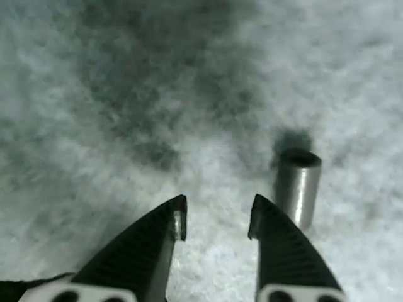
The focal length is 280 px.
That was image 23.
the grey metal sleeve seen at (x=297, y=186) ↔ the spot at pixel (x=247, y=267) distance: 2.5 inches
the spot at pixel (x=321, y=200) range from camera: 5.6 inches
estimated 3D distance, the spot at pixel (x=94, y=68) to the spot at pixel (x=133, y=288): 3.3 inches
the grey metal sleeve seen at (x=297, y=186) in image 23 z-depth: 5.0 inches
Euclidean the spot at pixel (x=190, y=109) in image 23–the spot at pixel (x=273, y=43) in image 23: 1.7 inches
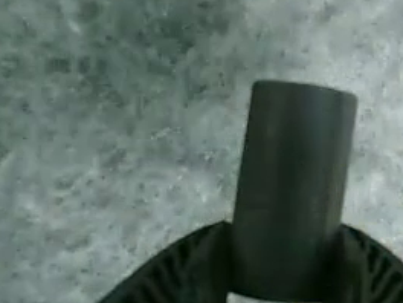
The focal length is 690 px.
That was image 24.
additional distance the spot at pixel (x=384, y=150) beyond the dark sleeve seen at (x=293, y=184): 2.9 inches
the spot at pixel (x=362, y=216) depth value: 7.6 inches
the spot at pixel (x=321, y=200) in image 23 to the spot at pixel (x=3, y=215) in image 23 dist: 6.5 inches
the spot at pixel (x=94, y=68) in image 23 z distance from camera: 4.6 inches
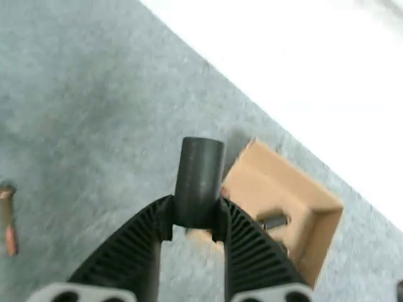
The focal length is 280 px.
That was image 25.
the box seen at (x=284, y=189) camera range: 16.8 inches
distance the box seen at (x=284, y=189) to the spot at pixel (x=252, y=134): 3.9 inches
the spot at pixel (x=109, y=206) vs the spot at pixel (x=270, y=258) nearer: the spot at pixel (x=270, y=258)
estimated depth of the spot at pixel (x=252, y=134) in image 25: 18.0 inches
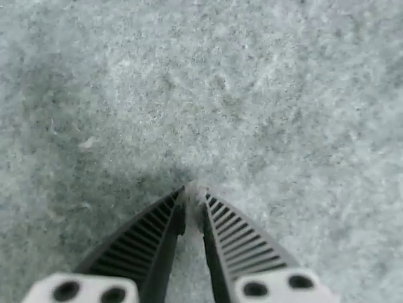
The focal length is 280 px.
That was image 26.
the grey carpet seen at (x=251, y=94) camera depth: 5.1 inches
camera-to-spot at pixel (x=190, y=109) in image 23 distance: 4.8 inches
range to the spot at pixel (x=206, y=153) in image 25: 4.9 inches
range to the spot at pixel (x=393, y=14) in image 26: 4.8 inches
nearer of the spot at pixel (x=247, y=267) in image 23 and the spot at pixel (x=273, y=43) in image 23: the spot at pixel (x=273, y=43) in image 23
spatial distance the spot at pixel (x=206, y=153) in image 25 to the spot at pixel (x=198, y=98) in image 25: 13.4 inches
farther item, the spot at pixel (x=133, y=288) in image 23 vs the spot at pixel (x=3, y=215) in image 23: the spot at pixel (x=3, y=215) in image 23
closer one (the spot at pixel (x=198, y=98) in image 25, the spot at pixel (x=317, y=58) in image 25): the spot at pixel (x=317, y=58) in image 25
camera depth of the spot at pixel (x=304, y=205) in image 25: 16.8 inches
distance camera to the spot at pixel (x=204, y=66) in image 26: 5.3 inches
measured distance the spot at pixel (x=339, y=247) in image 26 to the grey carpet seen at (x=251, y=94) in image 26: 3.0 inches
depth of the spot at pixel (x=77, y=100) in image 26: 5.8 inches
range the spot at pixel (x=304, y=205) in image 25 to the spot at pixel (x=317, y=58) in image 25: 8.3 inches
